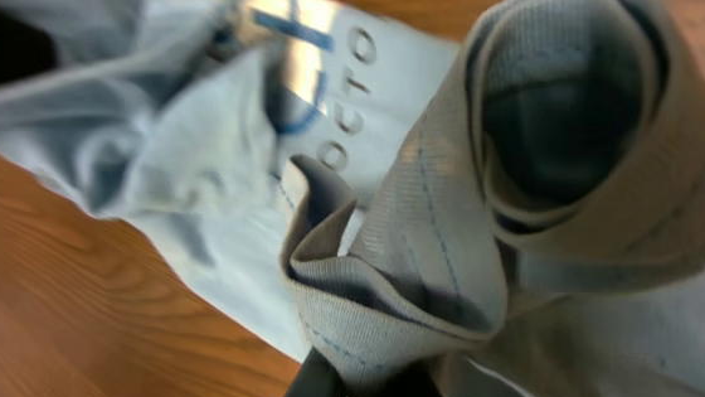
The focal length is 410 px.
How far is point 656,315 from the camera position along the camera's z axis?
0.14 meters

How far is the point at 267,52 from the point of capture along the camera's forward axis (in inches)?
8.39

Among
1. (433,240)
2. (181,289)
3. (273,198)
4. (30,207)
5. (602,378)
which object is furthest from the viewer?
(30,207)

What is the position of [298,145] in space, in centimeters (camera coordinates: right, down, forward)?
(-2.8, -2.7, 21.3)

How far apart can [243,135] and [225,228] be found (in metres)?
0.06

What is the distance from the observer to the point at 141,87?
0.23 m

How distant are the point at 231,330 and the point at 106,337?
0.475 feet

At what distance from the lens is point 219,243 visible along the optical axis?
24.3 centimetres

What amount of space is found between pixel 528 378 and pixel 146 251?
0.833ft

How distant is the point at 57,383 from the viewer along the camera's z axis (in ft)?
1.24

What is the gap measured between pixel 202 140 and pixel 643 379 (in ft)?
0.74

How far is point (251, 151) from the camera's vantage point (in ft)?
0.73

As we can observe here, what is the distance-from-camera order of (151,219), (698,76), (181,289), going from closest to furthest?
1. (698,76)
2. (151,219)
3. (181,289)

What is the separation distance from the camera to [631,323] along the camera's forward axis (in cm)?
14.6

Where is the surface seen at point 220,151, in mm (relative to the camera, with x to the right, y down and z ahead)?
(-71, -25, 224)

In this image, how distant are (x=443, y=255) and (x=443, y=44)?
0.12m

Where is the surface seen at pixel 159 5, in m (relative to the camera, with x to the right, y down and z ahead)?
(-0.117, -0.117, 0.247)

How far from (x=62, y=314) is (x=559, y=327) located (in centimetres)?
39.6

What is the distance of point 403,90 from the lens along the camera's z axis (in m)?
0.18

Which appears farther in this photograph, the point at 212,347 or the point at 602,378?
the point at 212,347

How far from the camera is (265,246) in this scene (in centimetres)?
22.9

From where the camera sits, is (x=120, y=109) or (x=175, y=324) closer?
(x=120, y=109)
